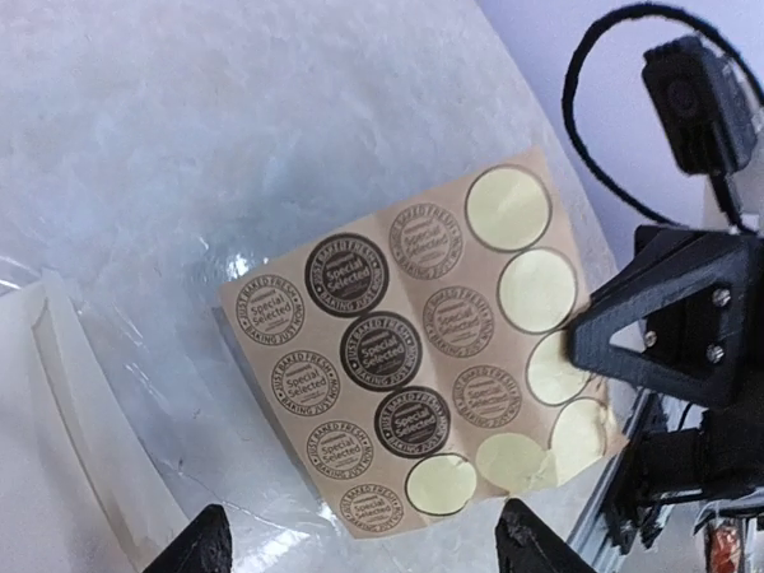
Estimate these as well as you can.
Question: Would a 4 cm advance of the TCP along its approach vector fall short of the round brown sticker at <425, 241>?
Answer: Yep

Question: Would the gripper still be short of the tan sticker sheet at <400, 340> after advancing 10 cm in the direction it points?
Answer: Nope

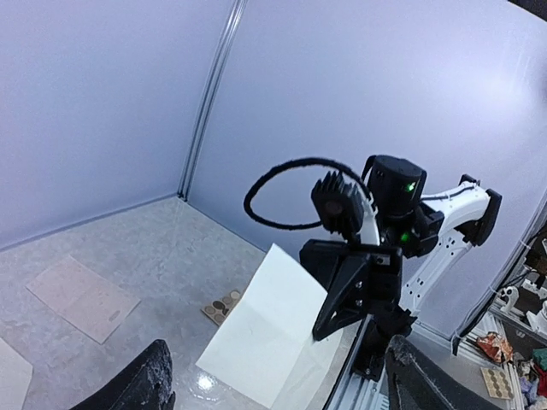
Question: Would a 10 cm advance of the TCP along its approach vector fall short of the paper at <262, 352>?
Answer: Nope

